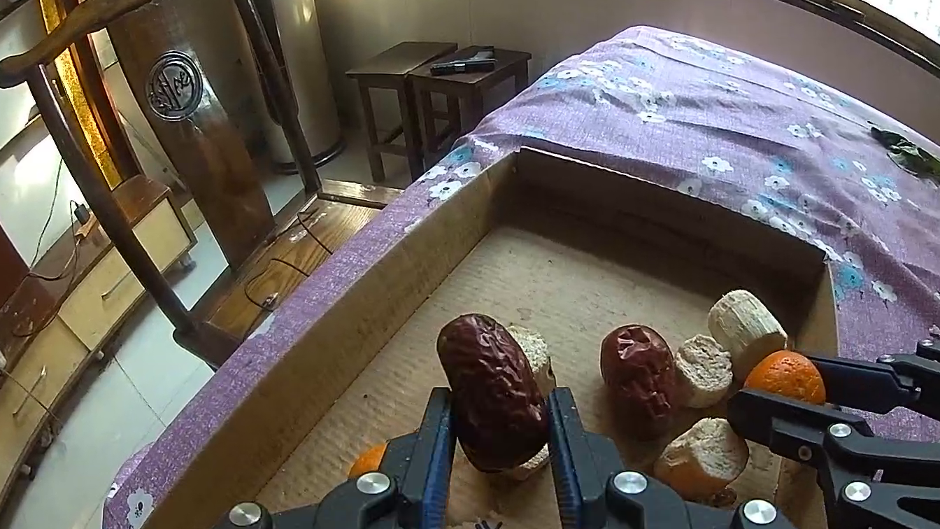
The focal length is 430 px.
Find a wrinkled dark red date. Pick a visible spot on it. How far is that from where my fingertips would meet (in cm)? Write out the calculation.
Where the fingertips would meet: at (501, 400), depth ≈ 13.1 cm
Wrinkled dark red date: at (501, 423), depth ≈ 10.5 cm
Ahead = object depth - fingertip depth = 10.5 - 13.1 = -2.6 cm
Right of the fingertips ≈ 0.0 cm
Down from the fingertips ≈ -0.1 cm
Total distance = √(ahead² + right² + down²) = √((-2.6)² + 0.0² + (-0.1)²) = 2.6 cm
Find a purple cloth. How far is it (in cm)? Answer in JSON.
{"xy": [687, 114], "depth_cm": 38.0}
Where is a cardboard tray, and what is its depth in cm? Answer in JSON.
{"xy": [571, 250], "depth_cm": 24.5}
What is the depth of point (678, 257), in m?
0.240
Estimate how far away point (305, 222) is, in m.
0.676
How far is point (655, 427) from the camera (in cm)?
15.2
